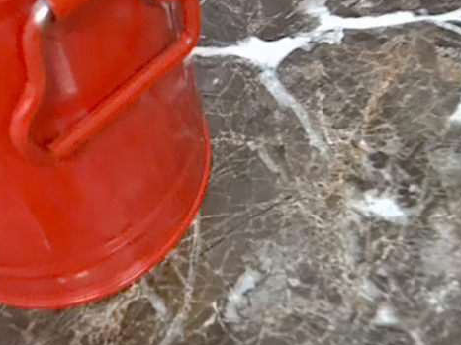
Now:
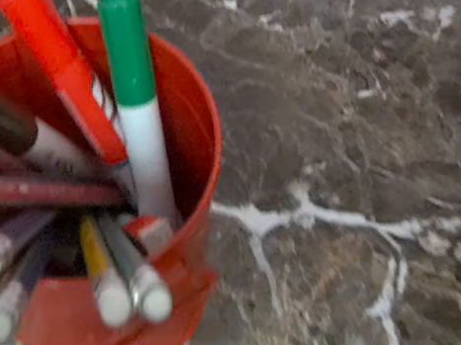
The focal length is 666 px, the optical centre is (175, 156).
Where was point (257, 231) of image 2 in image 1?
[268, 63]
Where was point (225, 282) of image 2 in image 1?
[235, 132]
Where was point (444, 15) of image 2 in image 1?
out of view
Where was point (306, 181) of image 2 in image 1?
out of view
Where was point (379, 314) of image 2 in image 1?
out of view
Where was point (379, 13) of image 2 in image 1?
out of view
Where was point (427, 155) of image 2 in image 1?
out of view
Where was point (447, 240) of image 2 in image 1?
out of view
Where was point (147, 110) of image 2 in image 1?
out of view
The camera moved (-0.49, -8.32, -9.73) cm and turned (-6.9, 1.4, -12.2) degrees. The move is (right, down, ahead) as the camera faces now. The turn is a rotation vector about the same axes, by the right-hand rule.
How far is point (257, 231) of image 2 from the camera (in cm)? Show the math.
Match in image 1: (268, 63)
Lens distortion: small, but non-square pixels can throw off triangulation
Depth by eye ≈ 32.0 cm
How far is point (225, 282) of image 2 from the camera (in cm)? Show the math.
Match in image 1: (235, 132)
Lens distortion: small, but non-square pixels can throw off triangulation
Depth by eye ≈ 30.8 cm
